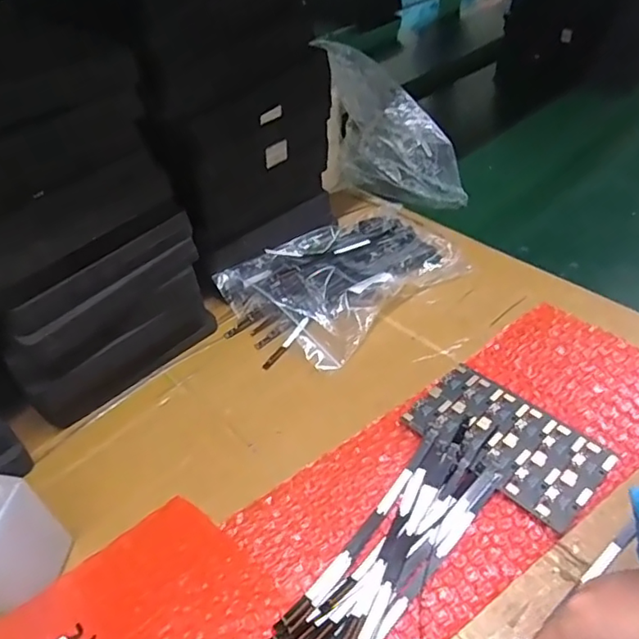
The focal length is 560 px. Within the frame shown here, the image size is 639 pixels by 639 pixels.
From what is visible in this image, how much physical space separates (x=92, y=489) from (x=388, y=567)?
214 mm

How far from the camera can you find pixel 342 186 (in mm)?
706

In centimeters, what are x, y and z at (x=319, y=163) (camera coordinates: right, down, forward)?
(0.0, -15.7, 56.8)

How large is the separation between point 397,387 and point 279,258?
0.177m

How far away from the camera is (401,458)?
407 millimetres

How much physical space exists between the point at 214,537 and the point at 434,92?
1.707m

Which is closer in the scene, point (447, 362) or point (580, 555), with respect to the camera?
point (580, 555)

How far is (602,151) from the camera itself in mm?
1025

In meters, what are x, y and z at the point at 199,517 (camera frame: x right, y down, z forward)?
(-0.082, 0.135, 0.382)

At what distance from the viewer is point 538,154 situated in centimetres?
109.9

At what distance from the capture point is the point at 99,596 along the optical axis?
0.332 m

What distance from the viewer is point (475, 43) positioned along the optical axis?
1.896 m

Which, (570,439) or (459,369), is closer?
(570,439)

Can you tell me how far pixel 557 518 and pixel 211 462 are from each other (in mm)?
241

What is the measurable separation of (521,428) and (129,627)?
0.290 meters

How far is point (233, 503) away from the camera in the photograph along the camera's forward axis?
0.391 meters

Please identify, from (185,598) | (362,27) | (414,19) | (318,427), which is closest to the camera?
(185,598)

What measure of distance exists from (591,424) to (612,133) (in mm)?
782

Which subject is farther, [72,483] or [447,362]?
[447,362]

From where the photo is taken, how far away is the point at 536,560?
349 millimetres

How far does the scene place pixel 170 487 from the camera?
0.402 meters

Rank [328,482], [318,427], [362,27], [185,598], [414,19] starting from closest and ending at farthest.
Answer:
[185,598]
[328,482]
[318,427]
[362,27]
[414,19]

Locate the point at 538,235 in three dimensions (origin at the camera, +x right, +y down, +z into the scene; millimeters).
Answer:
(251, -96, 647)
